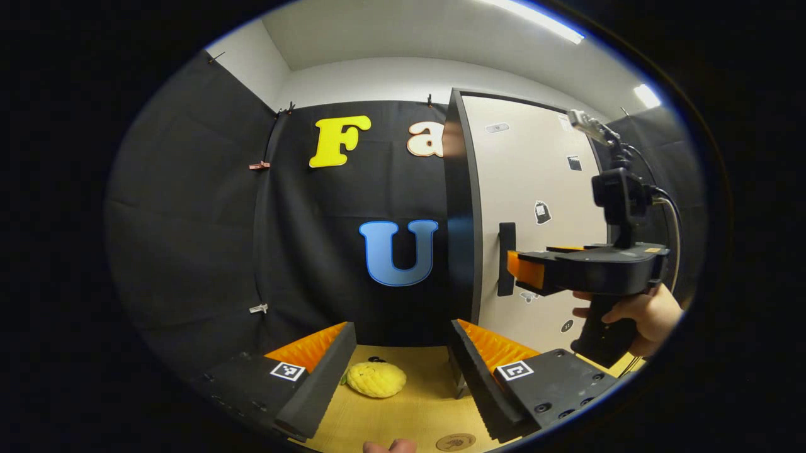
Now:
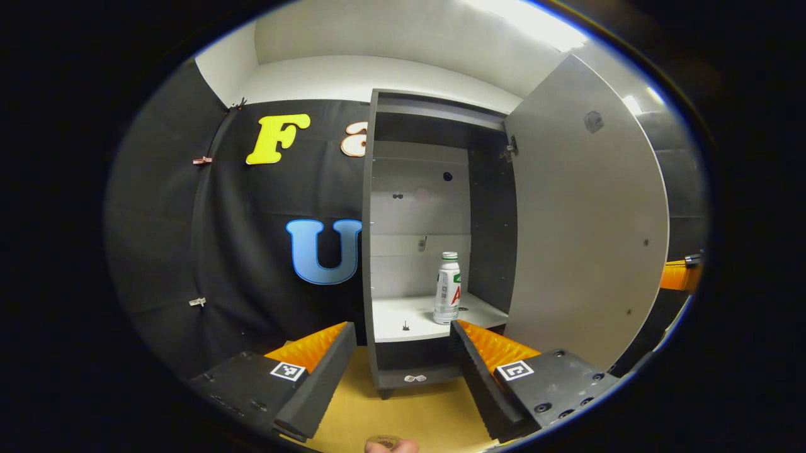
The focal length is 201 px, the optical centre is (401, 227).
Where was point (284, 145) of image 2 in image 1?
[349, 146]
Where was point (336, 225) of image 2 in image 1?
[411, 226]
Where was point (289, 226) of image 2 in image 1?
[363, 229]
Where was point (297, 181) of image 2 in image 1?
[366, 183]
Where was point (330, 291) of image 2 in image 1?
[407, 293]
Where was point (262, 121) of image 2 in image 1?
[319, 124]
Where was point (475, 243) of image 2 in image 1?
hidden
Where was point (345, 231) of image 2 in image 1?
[420, 231]
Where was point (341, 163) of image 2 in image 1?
[410, 163]
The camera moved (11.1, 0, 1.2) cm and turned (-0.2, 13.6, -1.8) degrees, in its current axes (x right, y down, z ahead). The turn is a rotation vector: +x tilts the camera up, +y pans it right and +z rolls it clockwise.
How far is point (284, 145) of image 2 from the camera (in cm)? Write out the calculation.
Same point in image 1: (349, 146)
Lens distortion: too large to triangulate
Estimated depth ≈ 71.1 cm
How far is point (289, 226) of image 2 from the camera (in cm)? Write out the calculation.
Same point in image 1: (363, 229)
Lens distortion: too large to triangulate
Estimated depth ≈ 69.4 cm
